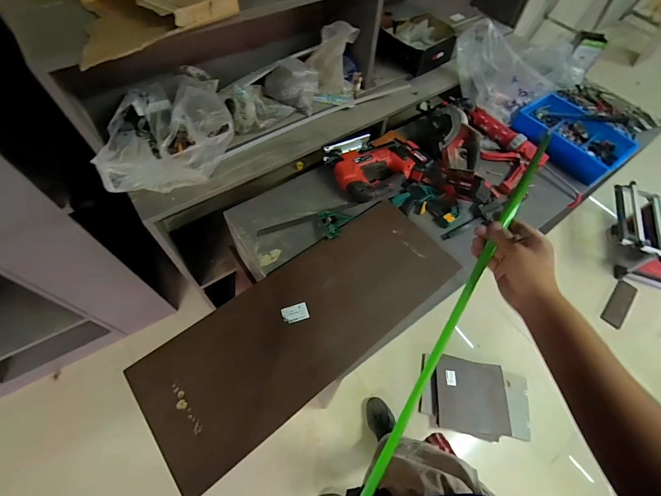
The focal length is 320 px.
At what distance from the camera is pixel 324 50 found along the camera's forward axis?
38.31 inches

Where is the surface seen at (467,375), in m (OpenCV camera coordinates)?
(0.615, 0.573, 1.432)

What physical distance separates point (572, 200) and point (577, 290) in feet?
3.29

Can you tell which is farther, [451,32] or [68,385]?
[68,385]

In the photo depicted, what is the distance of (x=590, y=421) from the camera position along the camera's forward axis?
35.6cm

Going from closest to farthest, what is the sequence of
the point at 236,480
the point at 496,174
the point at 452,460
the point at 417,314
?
the point at 452,460 → the point at 417,314 → the point at 496,174 → the point at 236,480

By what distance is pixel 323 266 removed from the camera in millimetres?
863

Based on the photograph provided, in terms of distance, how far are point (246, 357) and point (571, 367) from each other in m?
0.62

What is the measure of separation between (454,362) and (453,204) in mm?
832

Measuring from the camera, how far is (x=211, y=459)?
633 millimetres

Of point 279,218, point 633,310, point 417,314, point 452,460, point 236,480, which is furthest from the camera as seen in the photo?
point 633,310

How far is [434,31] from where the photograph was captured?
1208mm

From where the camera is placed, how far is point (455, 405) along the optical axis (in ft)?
4.54

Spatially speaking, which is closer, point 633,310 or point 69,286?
point 69,286

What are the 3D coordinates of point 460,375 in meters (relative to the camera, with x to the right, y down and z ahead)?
(0.581, 0.569, 1.428)

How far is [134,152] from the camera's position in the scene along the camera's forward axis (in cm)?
77.6

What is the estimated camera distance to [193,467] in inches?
24.28

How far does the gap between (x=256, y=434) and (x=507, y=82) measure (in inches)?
51.13

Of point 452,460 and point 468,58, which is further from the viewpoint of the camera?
point 468,58

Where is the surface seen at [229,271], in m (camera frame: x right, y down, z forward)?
(-0.378, 0.086, 1.191)

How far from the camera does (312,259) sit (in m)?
0.85

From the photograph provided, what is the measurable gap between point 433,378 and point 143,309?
1.31 m

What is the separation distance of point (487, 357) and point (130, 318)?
162.4 cm
